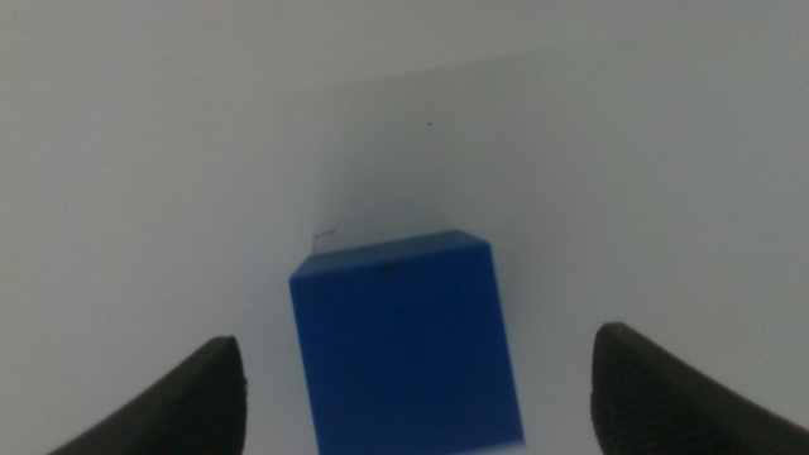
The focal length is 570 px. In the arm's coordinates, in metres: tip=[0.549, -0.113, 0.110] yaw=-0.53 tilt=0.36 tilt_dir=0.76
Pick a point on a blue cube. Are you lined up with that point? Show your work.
Blue cube: at (397, 301)
Where the gripper would land: (412, 353)
Offset right in the image ≈ -0.003 m
Offset up in the image ≈ 0.012 m
Image right, in the arm's axes = (cos(yaw), sin(yaw)) = (cos(-0.53), sin(-0.53)) = (0.863, -0.506)
Image up, in the arm's axes = (-sin(yaw), cos(yaw)) = (0.506, 0.863)
Move = offset right × image right + offset up × image up = -0.003 × (0.863, -0.506) + 0.012 × (0.506, 0.863) = (0.003, 0.012) m
Target = tip + move = (0.549, -0.113) + (0.003, 0.012) = (0.552, -0.101) m
Distance to move = √(0.003² + 0.012²) = 0.012 m
Lined up (within 0.02 m)? 0.012 < 0.02, so yes
